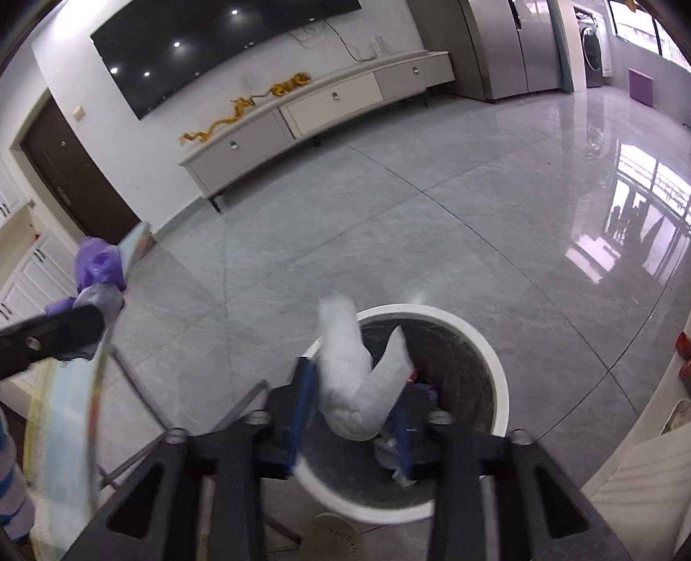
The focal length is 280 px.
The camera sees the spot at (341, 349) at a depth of 0.117 m.
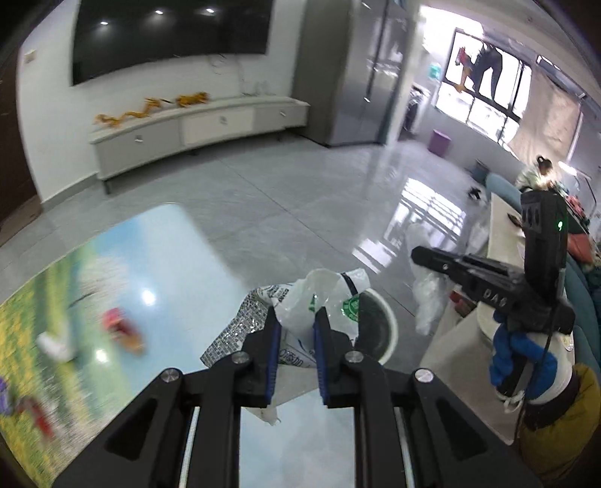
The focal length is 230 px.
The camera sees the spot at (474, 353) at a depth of 0.380 m.
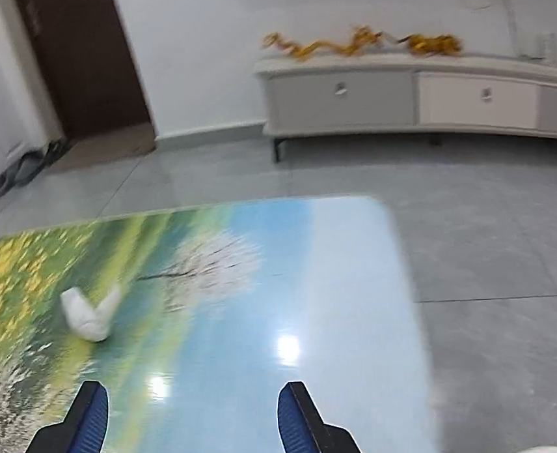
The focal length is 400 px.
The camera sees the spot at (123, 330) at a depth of 0.322 m.
